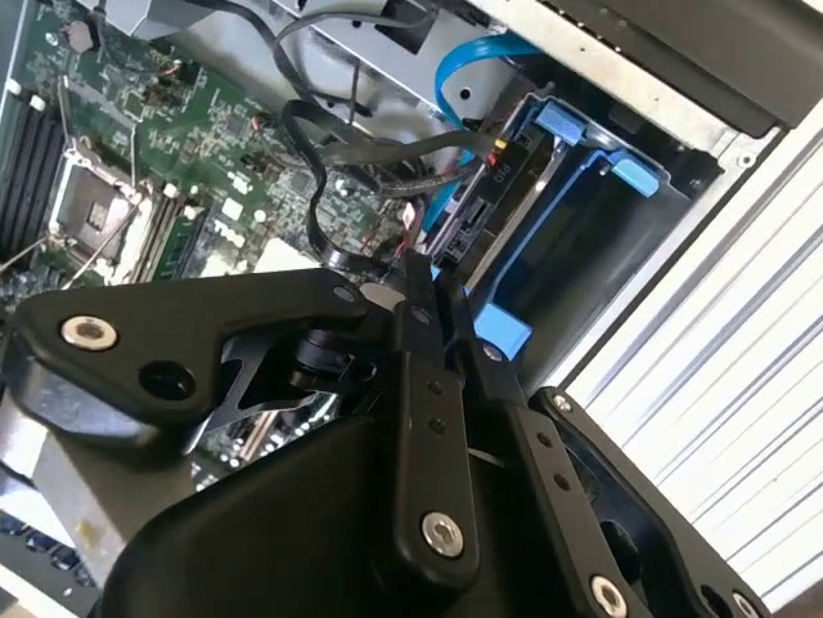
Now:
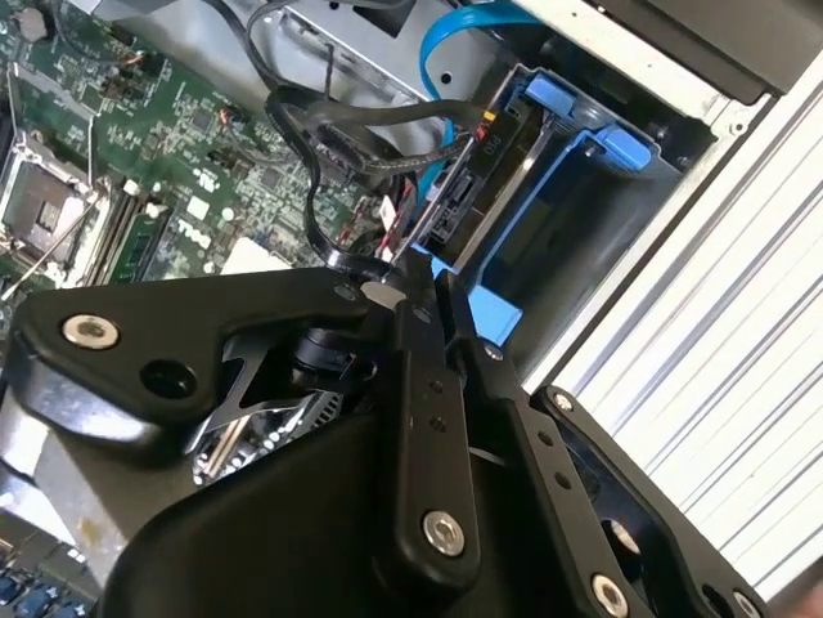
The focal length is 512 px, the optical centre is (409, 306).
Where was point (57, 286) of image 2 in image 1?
[105, 281]
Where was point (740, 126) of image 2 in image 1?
[747, 159]
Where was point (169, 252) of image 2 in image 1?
[206, 251]
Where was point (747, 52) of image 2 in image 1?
[756, 86]
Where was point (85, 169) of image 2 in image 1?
[129, 172]
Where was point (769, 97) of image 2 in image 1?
[778, 130]
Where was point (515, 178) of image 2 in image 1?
[526, 200]
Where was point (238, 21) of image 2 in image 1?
[269, 31]
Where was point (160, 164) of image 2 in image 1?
[197, 167]
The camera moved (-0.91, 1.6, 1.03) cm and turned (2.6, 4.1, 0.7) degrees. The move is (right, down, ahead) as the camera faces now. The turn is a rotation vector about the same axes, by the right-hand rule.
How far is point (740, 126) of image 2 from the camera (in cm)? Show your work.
Same point in image 1: (747, 159)
Lens distortion: small
Without the rotation = (747, 159) rotated by (-2.6, -4.1, -0.7) degrees = (692, 186)
Shift in y = 186 - 126 = 60 px
Pixels from centre = 186 - 306 = -120 px
Depth = (focal length * move down - pixels from centre * move ahead) / shift = (512 * 1.6 - (-120) * 1.03) / 60 = (819.2 - (-123.6)) / 60 = 942.8 / 60 = 15.7 cm
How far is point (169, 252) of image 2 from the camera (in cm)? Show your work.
Same point in image 1: (206, 251)
Lens distortion: small
Without the rotation = (206, 251) rotated by (-2.6, -4.1, -0.7) degrees = (163, 276)
Shift in y = 276 - 252 = 24 px
Pixels from centre = 276 - 306 = -30 px
Depth = (focal length * move down - pixels from centre * move ahead) / shift = (512 * 1.6 - (-30) * 1.03) / 24 = (819.2 - (-30.9)) / 24 = 850.1 / 24 = 35.4 cm
